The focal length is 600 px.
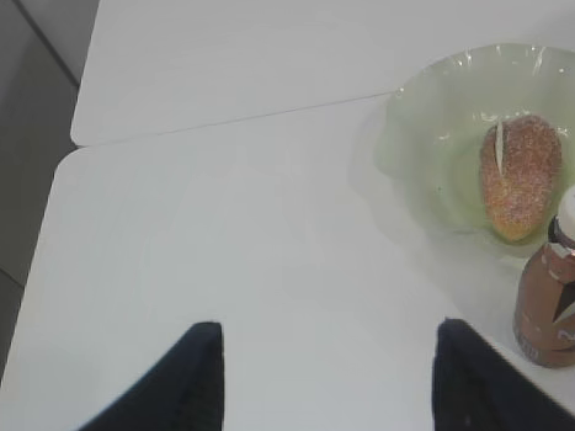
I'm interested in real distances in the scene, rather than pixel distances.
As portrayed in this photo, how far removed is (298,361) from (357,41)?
1.223 feet

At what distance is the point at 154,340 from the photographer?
19.89 inches

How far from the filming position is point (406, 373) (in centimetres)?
44.1

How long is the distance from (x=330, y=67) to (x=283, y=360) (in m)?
0.332

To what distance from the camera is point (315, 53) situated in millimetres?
671

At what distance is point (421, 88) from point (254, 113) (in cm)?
18.4

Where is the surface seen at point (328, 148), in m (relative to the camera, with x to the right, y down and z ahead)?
(0.040, -0.065, 0.585)

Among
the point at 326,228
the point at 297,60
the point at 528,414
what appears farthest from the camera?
the point at 297,60

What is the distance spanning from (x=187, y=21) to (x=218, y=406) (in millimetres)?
708

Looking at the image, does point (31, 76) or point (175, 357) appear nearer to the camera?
point (175, 357)

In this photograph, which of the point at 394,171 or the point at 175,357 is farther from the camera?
the point at 394,171

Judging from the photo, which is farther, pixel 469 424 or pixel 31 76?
pixel 31 76

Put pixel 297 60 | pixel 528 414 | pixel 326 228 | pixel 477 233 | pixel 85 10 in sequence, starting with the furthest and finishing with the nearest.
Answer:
pixel 85 10 > pixel 297 60 > pixel 326 228 > pixel 477 233 > pixel 528 414

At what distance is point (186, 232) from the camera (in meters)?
0.565

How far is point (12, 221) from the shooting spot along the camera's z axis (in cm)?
121.3

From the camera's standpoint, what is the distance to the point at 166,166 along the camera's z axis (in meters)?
0.620

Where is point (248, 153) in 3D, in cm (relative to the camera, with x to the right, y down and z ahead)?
(-3.9, -6.2, 60.5)

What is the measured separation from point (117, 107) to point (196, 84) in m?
0.092

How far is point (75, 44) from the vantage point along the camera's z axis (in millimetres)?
1279

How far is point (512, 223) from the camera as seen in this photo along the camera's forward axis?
0.453 meters

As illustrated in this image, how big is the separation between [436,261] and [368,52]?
0.897 ft

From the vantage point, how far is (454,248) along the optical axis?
491mm

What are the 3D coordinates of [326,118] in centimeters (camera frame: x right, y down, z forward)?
(4.0, -9.8, 60.9)
